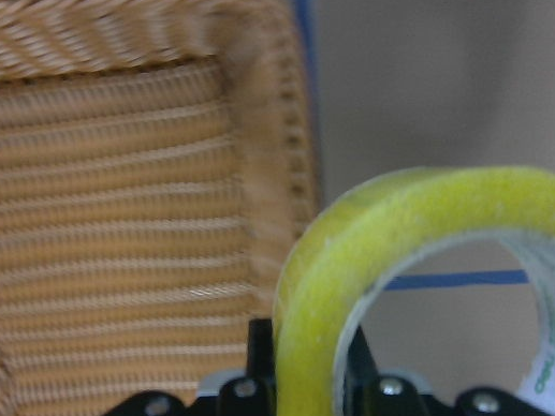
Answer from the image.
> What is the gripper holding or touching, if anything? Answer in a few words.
A roll of yellow tape
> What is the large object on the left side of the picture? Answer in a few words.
A tan wicker basket
> What's the range from the camera to point (264, 100)? [centimeters]
23.8
> From the camera, how far is the tape near (348, 246)? [centimeters]
11.7
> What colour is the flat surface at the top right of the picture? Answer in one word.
Grey
